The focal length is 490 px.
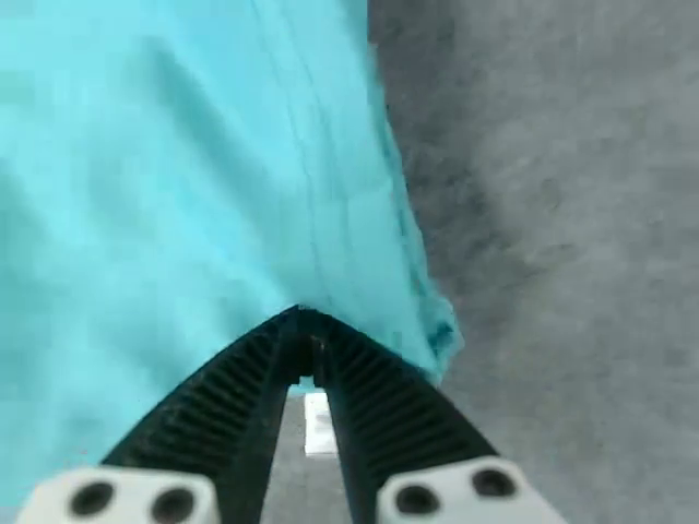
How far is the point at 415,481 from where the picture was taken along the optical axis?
0.250ft

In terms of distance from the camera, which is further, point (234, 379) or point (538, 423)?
point (538, 423)

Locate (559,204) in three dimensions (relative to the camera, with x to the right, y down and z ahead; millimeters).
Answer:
(64, -15, 148)

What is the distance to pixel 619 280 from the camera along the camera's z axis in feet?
0.510

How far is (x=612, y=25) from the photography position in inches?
5.19

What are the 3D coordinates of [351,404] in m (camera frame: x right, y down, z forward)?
(0.001, 0.029, 0.098)

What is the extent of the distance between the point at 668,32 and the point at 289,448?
0.567 feet

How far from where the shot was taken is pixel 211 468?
81 millimetres

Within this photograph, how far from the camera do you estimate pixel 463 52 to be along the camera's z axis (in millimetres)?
135

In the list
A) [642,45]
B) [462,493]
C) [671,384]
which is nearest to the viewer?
[462,493]

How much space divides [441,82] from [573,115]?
38mm

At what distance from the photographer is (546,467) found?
0.177 m

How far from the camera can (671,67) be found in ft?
0.445

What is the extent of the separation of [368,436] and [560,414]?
10.8 centimetres

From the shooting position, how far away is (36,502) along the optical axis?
70 mm

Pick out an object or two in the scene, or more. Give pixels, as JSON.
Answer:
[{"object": "white tag", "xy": [318, 423]}, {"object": "teal shirt", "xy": [164, 164]}]

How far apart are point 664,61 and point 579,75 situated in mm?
23

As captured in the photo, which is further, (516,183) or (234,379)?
(516,183)
